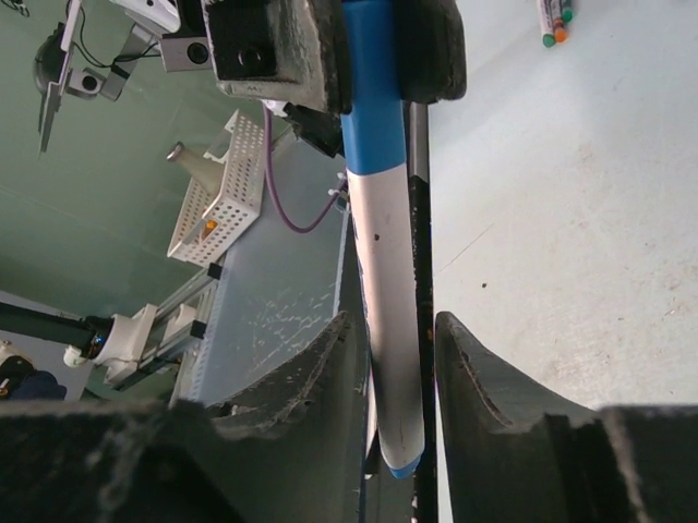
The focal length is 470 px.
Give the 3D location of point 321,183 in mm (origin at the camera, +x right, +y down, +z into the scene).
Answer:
(-41, -120, 735)

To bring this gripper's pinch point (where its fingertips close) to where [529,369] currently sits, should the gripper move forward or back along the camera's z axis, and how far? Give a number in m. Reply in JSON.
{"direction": "forward", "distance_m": 0.171}

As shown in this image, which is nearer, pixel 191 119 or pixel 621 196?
pixel 621 196

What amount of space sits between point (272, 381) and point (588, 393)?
25.8cm

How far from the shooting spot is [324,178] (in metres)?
0.73

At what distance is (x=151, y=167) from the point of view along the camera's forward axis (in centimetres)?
156.4

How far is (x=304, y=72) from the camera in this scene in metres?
0.09

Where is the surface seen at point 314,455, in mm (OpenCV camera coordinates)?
(-6, 34, 82)

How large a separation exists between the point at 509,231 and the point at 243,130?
2.503ft

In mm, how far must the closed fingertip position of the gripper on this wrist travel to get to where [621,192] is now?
258

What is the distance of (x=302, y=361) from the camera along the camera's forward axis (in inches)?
4.00

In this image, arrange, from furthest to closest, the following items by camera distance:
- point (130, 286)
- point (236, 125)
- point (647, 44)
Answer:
point (130, 286) > point (236, 125) > point (647, 44)

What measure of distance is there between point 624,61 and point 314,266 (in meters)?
0.42

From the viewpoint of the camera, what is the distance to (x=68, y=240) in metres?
1.73

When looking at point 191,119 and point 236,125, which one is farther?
point 191,119

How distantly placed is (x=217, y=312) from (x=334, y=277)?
1.139ft

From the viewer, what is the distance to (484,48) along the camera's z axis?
539mm

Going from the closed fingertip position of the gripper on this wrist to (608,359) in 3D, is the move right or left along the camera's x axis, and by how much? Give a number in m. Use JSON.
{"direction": "right", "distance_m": 0.148}

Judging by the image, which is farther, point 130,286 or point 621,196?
point 130,286

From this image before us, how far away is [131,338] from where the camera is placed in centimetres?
104.5

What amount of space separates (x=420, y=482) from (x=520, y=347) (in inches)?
5.06

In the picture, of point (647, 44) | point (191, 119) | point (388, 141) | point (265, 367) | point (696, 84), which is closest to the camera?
point (388, 141)

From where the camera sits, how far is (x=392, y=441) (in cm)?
12.6

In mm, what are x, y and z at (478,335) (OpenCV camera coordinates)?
(104, 59, 371)

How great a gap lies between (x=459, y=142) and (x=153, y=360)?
0.75m

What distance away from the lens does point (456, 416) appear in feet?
0.34

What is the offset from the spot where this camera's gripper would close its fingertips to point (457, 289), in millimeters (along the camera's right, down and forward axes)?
(82, 7, 261)
